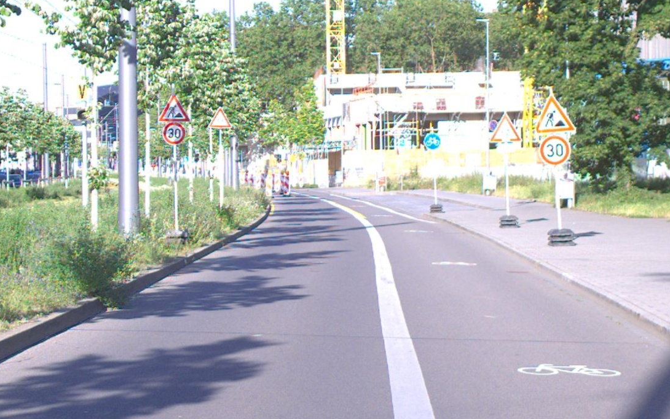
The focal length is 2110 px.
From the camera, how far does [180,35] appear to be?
42661 mm

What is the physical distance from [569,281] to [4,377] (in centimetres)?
1590

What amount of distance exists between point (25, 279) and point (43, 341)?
11.5 feet

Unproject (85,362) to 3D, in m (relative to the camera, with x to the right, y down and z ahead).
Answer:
(-1.93, 1.18, 16.29)

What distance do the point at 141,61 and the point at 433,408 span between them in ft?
80.1

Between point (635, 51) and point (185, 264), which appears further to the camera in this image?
point (635, 51)

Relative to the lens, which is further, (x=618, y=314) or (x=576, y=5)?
(x=576, y=5)

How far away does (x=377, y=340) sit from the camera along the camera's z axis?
751 inches

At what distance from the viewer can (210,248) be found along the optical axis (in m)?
35.6

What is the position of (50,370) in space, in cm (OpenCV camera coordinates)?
(-212, 119, 1561)

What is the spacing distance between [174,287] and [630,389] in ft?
38.5

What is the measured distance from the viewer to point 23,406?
13448mm

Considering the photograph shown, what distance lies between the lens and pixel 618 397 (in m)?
14.6

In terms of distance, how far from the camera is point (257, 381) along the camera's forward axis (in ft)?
49.8

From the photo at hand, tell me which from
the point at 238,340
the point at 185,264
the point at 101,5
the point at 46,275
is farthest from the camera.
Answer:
the point at 101,5

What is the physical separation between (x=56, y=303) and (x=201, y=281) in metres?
7.41

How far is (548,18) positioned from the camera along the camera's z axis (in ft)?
252

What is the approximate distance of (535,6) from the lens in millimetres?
77497

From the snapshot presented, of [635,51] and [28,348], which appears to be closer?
[28,348]

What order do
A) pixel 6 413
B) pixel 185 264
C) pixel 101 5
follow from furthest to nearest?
pixel 101 5 → pixel 185 264 → pixel 6 413

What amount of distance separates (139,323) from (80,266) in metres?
1.86

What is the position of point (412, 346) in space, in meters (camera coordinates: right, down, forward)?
(0.69, 1.20, 18.59)

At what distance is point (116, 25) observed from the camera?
32.4 metres
